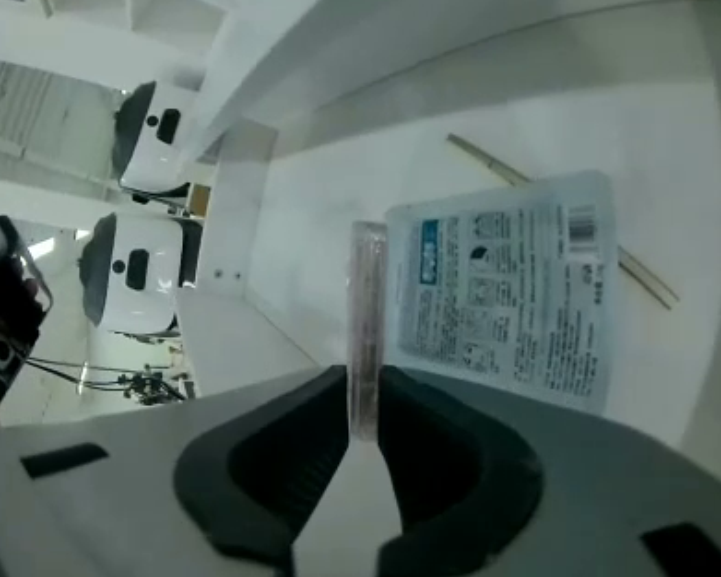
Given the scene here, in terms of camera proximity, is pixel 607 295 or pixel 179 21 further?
pixel 179 21

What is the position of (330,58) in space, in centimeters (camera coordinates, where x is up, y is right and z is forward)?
(20.3, -2.7, 19.4)

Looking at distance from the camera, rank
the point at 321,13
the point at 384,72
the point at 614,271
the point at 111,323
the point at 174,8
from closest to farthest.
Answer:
1. the point at 321,13
2. the point at 614,271
3. the point at 384,72
4. the point at 174,8
5. the point at 111,323

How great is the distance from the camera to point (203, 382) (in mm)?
206

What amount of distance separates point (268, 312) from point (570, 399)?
13.44 inches

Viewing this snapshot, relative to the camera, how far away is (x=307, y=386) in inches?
3.85

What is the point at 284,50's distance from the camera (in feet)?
0.269

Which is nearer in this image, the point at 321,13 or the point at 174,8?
the point at 321,13

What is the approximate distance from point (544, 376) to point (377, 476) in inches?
4.54

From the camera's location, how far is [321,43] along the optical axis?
75 millimetres

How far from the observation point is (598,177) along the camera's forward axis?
0.104 metres

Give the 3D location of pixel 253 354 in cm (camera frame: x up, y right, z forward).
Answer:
(-6.8, -10.4, 27.0)

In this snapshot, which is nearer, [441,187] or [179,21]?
[441,187]

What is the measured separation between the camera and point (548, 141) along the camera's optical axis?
0.121 m

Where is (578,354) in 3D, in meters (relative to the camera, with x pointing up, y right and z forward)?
(-0.036, 0.102, 0.115)

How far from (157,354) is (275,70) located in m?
5.319

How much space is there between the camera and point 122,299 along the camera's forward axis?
36.74 inches

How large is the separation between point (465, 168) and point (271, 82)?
126mm

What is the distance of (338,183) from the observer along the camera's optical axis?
0.867 feet

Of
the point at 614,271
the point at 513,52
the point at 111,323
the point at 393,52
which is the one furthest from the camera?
the point at 111,323

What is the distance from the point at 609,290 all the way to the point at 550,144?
0.268 feet

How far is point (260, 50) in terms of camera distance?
91 millimetres

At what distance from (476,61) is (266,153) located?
352 millimetres
